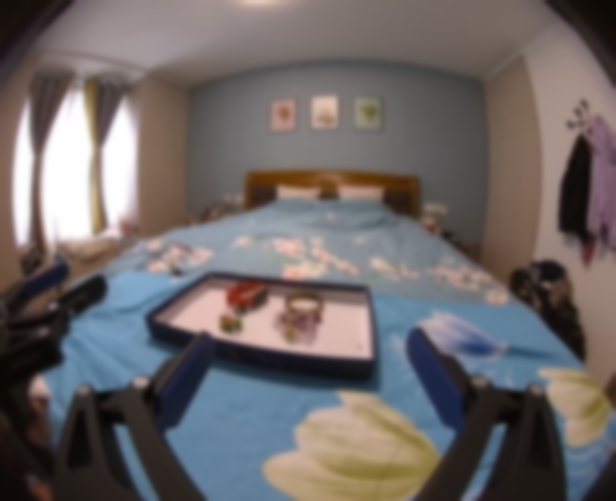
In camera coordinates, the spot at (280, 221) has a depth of 1.43 m.
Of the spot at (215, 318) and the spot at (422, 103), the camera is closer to the spot at (215, 318).
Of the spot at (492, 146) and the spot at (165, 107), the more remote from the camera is the spot at (165, 107).
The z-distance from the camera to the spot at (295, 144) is 2.27 m.
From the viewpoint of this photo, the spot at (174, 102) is 2.04 m away.
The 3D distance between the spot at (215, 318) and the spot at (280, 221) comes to 1.15 m.
